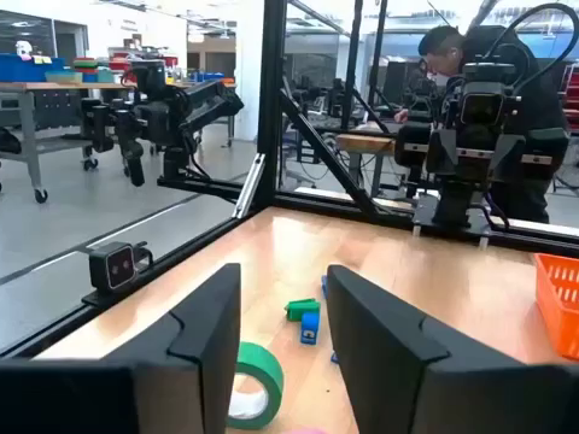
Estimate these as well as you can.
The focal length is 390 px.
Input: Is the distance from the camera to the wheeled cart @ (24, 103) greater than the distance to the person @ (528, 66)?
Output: Yep.
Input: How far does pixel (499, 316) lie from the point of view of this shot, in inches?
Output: 18.9 in.
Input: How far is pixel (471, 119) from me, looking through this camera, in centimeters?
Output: 52.3 cm.
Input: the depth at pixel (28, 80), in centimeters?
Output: 272.4 cm.
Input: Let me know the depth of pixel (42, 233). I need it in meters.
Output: 2.461 m.
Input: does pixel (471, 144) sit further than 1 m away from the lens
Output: Nope.
